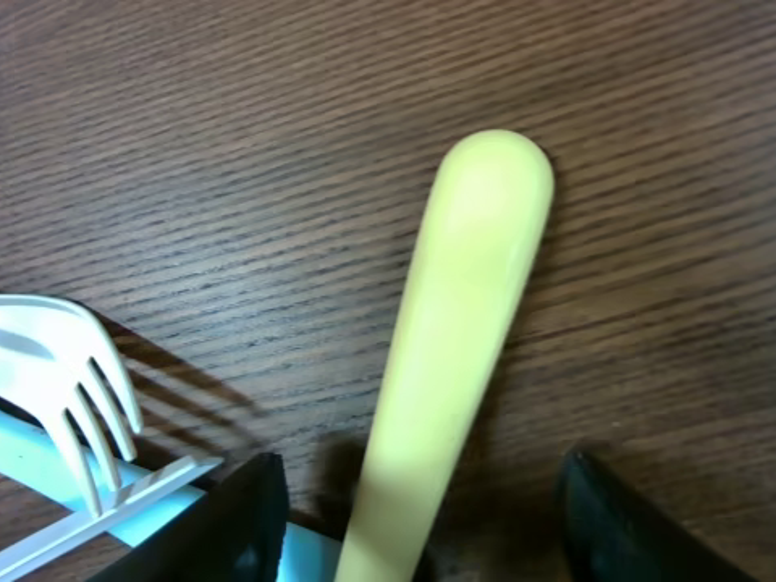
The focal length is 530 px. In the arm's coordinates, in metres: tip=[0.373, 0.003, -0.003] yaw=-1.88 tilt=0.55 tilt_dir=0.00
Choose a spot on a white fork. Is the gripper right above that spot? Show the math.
White fork: pixel (28, 340)
Spot straight below the gripper: (424, 477)
Offset right in the picture ≈ -0.090 m
Offset up in the picture ≈ 0.024 m
Picture right, in the arm's axes = (cos(yaw), sin(yaw)) = (cos(-1.88), sin(-1.88)) = (-0.304, -0.953)
Picture up, in the arm's axes = (-sin(yaw), cos(yaw)) = (0.953, -0.304)
Move = offset right × picture right + offset up × picture up = -0.090 × (-0.304, -0.953) + 0.024 × (0.953, -0.304) = (0.050, 0.078) m
Goal = tip + move = (0.373, 0.003) + (0.050, 0.078) = (0.423, 0.081) m
Length of the move = √(0.050² + 0.078²) = 0.093 m
Lined up (within 0.02 m)? 0.093 ≥ 0.02, so no
